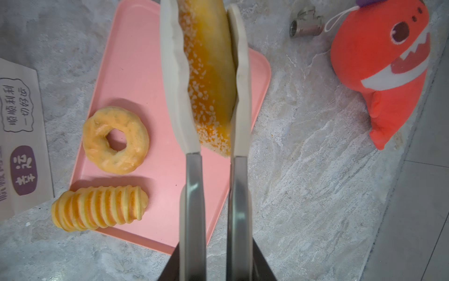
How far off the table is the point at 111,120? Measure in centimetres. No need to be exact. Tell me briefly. Its height is 3 cm.
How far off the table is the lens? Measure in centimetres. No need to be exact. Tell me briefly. The camera is at 29 cm.
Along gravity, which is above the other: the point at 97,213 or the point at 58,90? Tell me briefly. The point at 97,213 is higher.
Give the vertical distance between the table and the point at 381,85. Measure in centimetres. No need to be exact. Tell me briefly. It's 7 cm up.
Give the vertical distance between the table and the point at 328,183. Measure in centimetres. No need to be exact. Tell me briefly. Its height is 0 cm.
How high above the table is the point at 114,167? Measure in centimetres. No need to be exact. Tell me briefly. It's 3 cm up.
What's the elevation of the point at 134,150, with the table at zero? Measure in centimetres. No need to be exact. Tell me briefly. It's 3 cm up.
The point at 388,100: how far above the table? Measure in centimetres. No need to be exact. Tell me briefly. Its height is 5 cm.
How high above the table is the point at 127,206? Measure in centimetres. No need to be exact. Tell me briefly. Its height is 4 cm.
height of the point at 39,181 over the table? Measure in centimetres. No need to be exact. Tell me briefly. It's 2 cm up.
